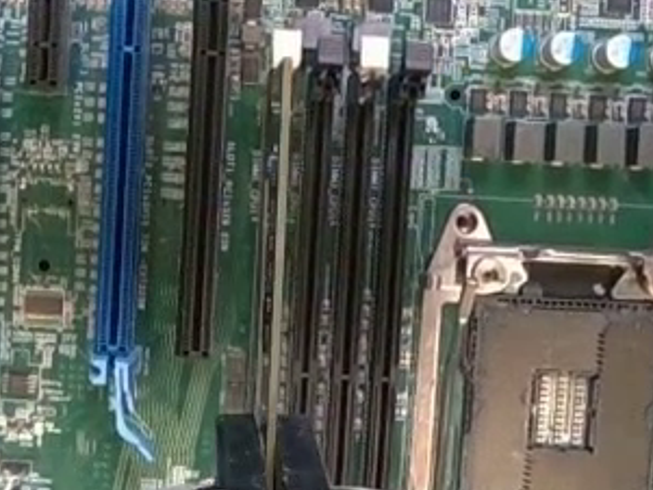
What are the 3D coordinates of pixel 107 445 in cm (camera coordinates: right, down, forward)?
(-5.6, 5.1, 21.5)

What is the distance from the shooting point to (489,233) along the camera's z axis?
225 millimetres

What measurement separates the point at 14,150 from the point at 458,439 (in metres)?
0.135

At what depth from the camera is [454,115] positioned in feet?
0.728

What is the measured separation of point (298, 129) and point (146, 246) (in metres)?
0.048

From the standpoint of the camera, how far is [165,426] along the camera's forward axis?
0.217m

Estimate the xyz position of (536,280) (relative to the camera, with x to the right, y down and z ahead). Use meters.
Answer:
(0.052, 0.009, 0.227)

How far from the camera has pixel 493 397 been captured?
228 millimetres

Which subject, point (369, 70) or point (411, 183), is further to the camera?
point (411, 183)

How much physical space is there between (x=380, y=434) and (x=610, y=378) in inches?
2.38

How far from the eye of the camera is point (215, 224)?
0.209m

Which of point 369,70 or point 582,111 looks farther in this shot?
point 582,111

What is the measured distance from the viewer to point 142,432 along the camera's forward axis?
0.216 meters

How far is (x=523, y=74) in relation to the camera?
0.733ft

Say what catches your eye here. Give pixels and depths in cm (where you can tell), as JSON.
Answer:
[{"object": "CPU socket", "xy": [562, 382], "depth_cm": 23.1}, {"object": "bright blue connector strip", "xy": [122, 185], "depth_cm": 20.4}, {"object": "ram", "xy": [280, 239]}]

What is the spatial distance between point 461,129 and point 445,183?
1.4 centimetres

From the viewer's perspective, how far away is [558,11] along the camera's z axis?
224mm
